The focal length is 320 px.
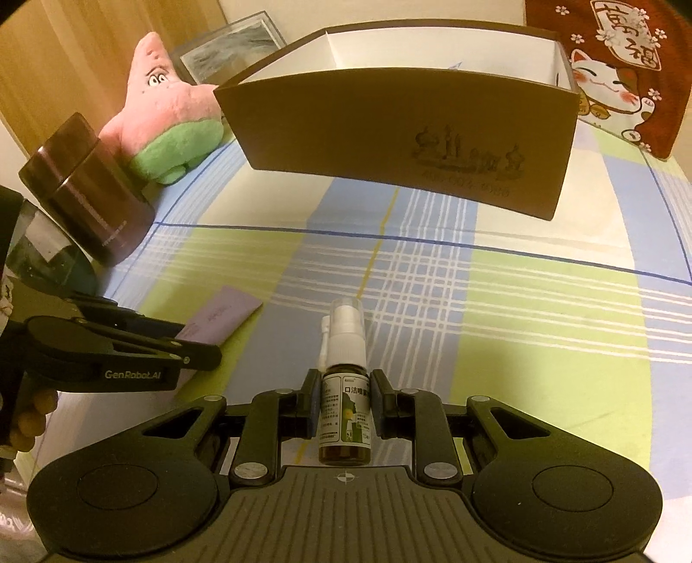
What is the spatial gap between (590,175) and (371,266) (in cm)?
25.5

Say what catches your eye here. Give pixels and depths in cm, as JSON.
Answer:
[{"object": "brown spray bottle", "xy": [345, 416], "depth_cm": 11.8}, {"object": "brown box", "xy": [402, 143], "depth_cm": 24.1}]

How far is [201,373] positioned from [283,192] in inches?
8.02

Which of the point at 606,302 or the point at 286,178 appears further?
the point at 286,178

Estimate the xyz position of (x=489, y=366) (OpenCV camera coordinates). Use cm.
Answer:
(8.9, 4.1, 18.2)

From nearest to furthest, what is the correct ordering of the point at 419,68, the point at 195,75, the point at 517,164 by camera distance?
the point at 419,68 → the point at 517,164 → the point at 195,75

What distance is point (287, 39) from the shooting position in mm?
500

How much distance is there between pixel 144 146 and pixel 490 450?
476mm

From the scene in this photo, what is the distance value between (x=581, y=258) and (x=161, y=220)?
0.462 meters

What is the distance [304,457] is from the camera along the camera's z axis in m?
0.173

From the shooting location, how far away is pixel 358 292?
0.776ft

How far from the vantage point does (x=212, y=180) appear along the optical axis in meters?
0.385

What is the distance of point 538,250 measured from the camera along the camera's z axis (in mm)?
217

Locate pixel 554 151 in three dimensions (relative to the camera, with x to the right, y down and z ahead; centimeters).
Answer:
(14.6, -10.3, 17.4)

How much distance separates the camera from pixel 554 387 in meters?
0.162

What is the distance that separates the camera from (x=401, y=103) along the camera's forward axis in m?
0.207

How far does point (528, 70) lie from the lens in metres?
0.288

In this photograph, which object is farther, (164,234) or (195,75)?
(195,75)
